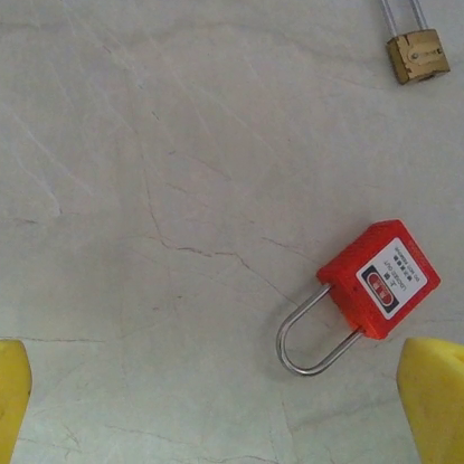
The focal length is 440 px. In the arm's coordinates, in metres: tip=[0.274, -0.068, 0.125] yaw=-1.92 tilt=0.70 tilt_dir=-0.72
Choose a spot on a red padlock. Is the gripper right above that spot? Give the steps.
Red padlock: at (378, 280)
Going straight down, the gripper lands at: (142, 321)
Offset right in the picture ≈ 0.107 m
Offset up in the picture ≈ 0.017 m
Picture right, in the arm's axes = (cos(yaw), sin(yaw)) = (cos(-1.92), sin(-1.92)) = (-0.342, -0.940)
Picture up, in the arm's axes = (-sin(yaw), cos(yaw)) = (0.940, -0.342)
Move = offset right × picture right + offset up × picture up = 0.107 × (-0.342, -0.940) + 0.017 × (0.940, -0.342) = (-0.021, -0.106) m
Goal = tip + move = (0.274, -0.068) + (-0.021, -0.106) = (0.253, -0.174) m
Distance to move = √((-0.021)² + (-0.106)²) = 0.108 m
Lined up (within 0.02 m)? 0.108 ≥ 0.02, so no
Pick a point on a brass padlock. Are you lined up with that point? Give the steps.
Brass padlock: at (418, 58)
Going straight down, the gripper lands at: (142, 321)
Offset right in the picture ≈ 0.146 m
Offset up in the picture ≈ 0.135 m
Picture right, in the arm's axes = (cos(yaw), sin(yaw)) = (cos(-1.92), sin(-1.92)) = (-0.342, -0.940)
Picture up, in the arm's axes = (-sin(yaw), cos(yaw)) = (0.940, -0.342)
Move = offset right × picture right + offset up × picture up = 0.146 × (-0.342, -0.940) + 0.135 × (0.940, -0.342) = (0.077, -0.183) m
Goal = tip + move = (0.274, -0.068) + (0.077, -0.183) = (0.351, -0.251) m
Distance to move = √(0.077² + (-0.183)²) = 0.199 m
Lined up (within 0.02 m)? 0.199 ≥ 0.02, so no
